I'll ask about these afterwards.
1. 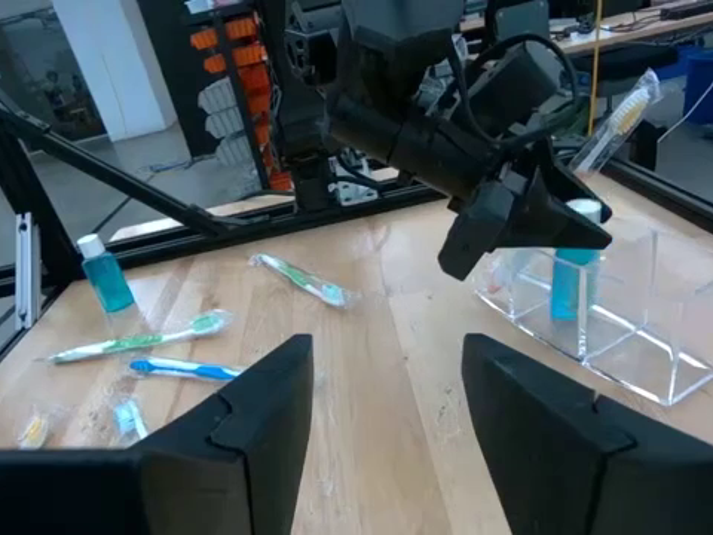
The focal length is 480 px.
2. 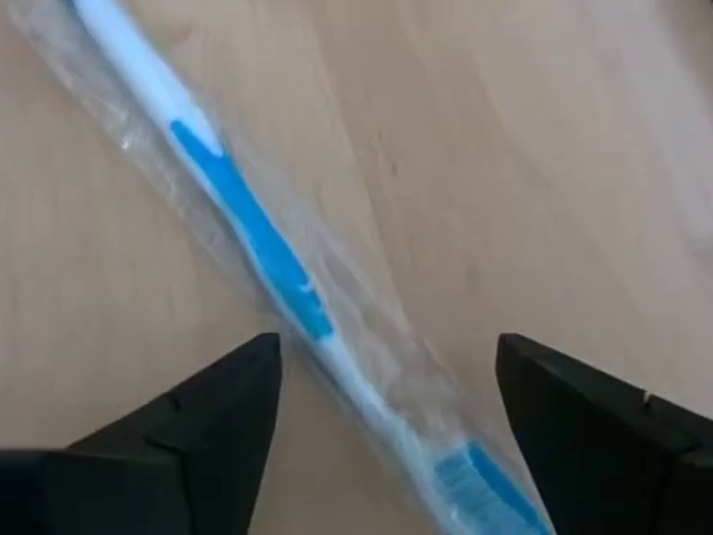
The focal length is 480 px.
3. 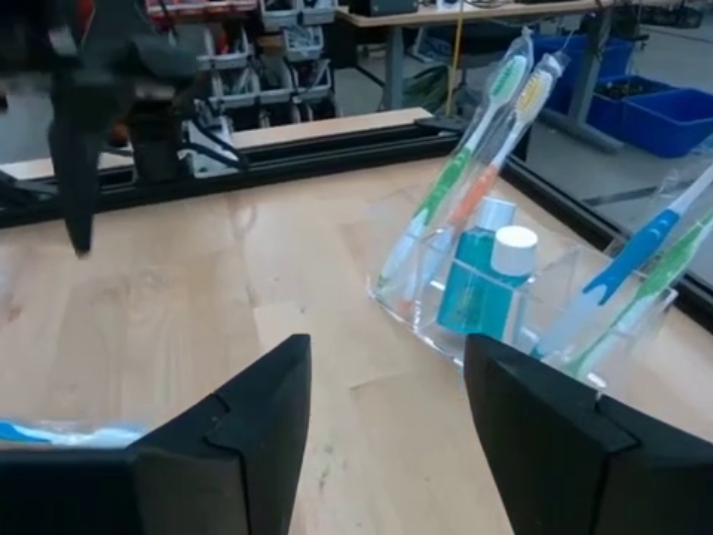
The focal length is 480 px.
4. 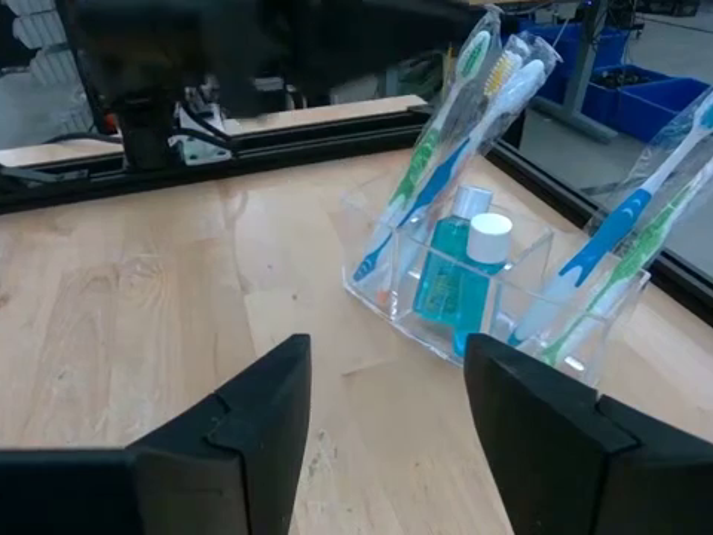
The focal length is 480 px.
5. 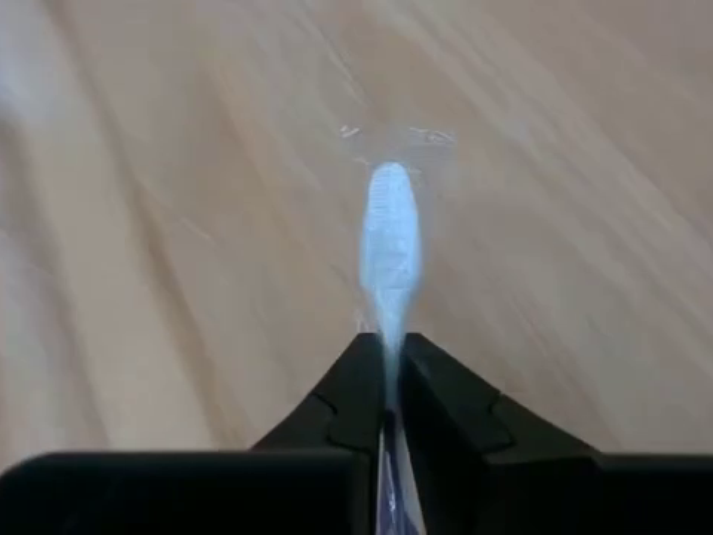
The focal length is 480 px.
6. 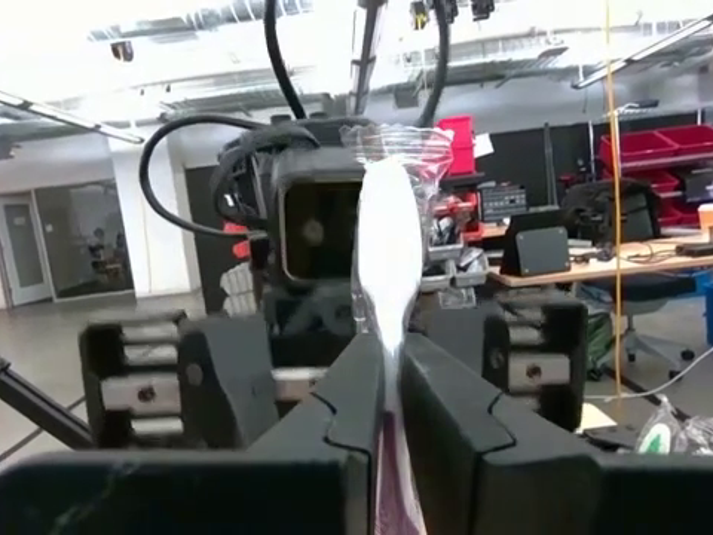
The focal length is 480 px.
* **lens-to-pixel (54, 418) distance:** 0.48 meters
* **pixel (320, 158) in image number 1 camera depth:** 0.62 meters
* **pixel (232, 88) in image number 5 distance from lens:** 0.18 meters
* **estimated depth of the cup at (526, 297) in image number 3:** 0.28 meters
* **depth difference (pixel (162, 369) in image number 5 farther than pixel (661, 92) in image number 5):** 0.03 meters
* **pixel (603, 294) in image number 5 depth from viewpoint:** 0.13 meters
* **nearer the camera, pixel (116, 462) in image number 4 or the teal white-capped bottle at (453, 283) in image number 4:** Pixel (116, 462) in image number 4
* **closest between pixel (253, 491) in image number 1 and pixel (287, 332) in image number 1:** Pixel (253, 491) in image number 1
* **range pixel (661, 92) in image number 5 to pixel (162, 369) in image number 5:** 0.18 meters
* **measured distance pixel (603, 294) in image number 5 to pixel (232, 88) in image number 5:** 0.15 meters
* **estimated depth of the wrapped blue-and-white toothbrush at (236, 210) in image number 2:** 0.11 meters
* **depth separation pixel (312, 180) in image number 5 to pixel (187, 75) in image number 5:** 0.03 meters
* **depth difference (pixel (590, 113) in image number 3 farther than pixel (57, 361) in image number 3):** 2.56 meters
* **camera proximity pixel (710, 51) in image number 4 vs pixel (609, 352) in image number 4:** Pixel (609, 352) in image number 4
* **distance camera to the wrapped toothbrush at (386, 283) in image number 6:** 0.11 meters
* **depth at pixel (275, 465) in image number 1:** 0.07 meters
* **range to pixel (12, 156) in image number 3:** 2.58 meters
